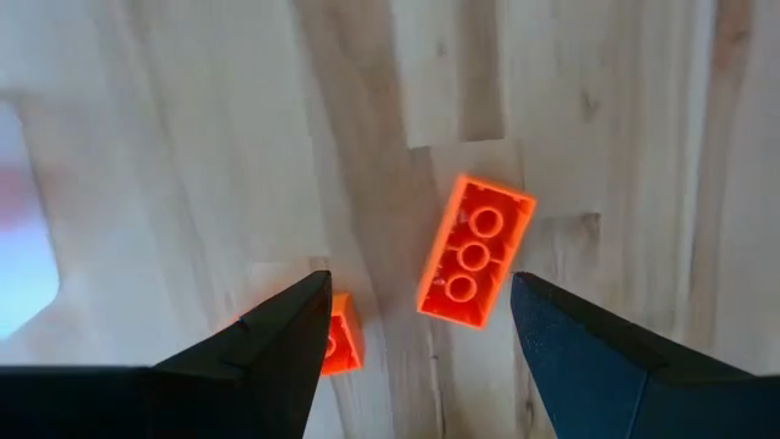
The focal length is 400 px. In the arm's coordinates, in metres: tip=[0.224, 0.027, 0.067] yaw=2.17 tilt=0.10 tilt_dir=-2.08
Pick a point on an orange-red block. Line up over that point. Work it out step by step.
Orange-red block: pixel (489, 212)
Where the gripper would land: (422, 219)
Error right in the image ≈ 0.028 m
Error up in the image ≈ 0.007 m
Image right, in the arm's axes = (cos(yaw), sin(yaw)) = (cos(2.17), sin(2.17)) = (-0.564, 0.826)
Image up, in the arm's axes = (-sin(yaw), cos(yaw)) = (-0.826, -0.564)
Move = error right × image right + error up × image up = 0.028 × (-0.564, 0.826) + 0.007 × (-0.826, -0.564) = (-0.022, 0.019) m
Goal = tip + move = (0.224, 0.027) + (-0.022, 0.019) = (0.202, 0.046) m
Distance to move = √((-0.022)² + 0.019²) = 0.029 m
Lined up to begin with (within 0.02 m)? 0.029 ≥ 0.02, so no
